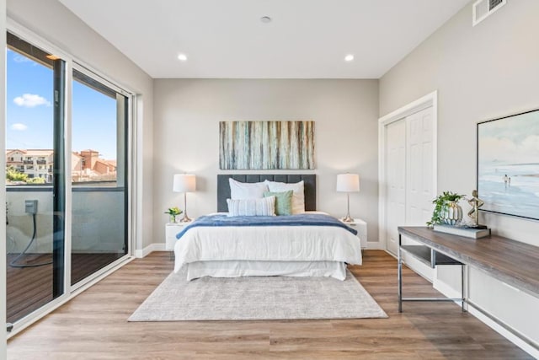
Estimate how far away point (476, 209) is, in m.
2.402
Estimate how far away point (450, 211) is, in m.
2.500
